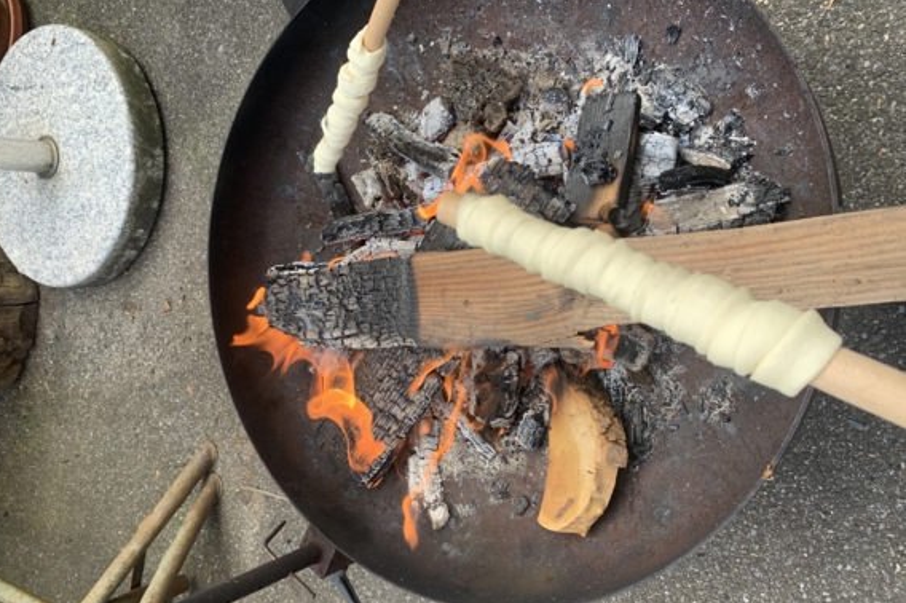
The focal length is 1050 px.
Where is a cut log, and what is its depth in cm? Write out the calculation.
Position in the image: (581, 458)
Opposite edges: (573, 532), (587, 383)
Apparent span = √((587 - 573)² + (532 - 383)²) = 150 px
Real span ≈ 15.4 cm
Depth = focal length × real span / apparent span = 1050 × 15.4 / 150 = 107.8 cm
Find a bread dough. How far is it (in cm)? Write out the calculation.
Position in the image: (661, 295)
Opposite edges: (460, 209), (827, 362)
Apparent span = √((827 - 460)² + (362 - 209)²) = 398 px
Real span ≈ 27.4 cm
Depth = focal length × real span / apparent span = 1050 × 27.4 / 398 = 72.3 cm
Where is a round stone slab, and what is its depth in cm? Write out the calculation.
Position in the image: (90, 158)
Opposite edges: (70, 27), (77, 286)
Apparent span = √((77 - 70)² + (286 - 27)²) = 259 px
Real span ≈ 40.4 cm
Depth = focal length × real span / apparent span = 1050 × 40.4 / 259 = 163.8 cm
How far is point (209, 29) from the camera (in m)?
1.57
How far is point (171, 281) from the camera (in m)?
1.65
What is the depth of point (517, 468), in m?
1.18
